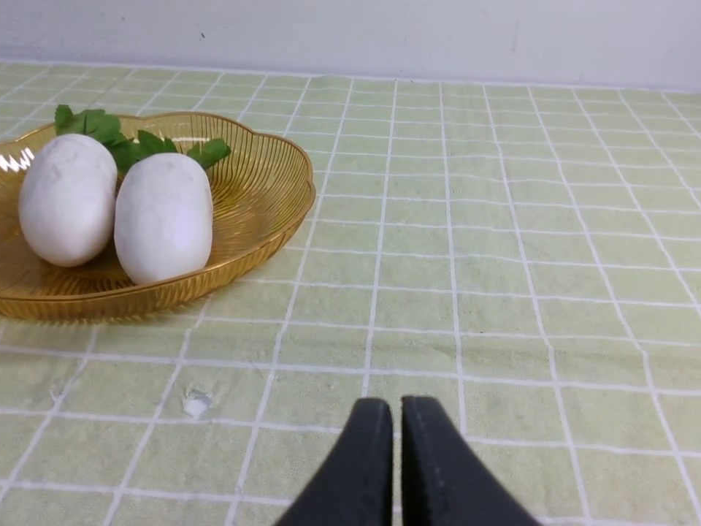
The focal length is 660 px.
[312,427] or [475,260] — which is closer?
[312,427]

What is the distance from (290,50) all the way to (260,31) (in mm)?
38

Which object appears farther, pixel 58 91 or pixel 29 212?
pixel 58 91

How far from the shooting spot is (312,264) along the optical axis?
42.5 centimetres

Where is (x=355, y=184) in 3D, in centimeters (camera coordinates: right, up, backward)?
(0.4, 6.2, -52.2)

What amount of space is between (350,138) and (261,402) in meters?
0.334

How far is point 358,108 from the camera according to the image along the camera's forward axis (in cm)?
66.7

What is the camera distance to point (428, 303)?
0.391 metres

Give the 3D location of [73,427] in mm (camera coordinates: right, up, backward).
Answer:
(-127, -75, -310)

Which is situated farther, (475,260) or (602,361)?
(475,260)

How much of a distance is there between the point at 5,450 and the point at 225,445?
96mm

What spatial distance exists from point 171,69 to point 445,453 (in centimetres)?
73.8

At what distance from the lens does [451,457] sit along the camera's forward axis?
0.090 m

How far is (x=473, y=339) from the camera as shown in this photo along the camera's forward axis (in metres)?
0.363

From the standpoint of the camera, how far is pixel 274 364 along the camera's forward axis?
34.5 centimetres

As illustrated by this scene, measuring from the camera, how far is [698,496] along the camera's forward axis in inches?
10.88

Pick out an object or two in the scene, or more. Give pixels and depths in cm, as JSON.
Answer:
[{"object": "amber plate", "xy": [261, 176], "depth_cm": 49.6}]

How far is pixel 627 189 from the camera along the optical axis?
0.518 metres
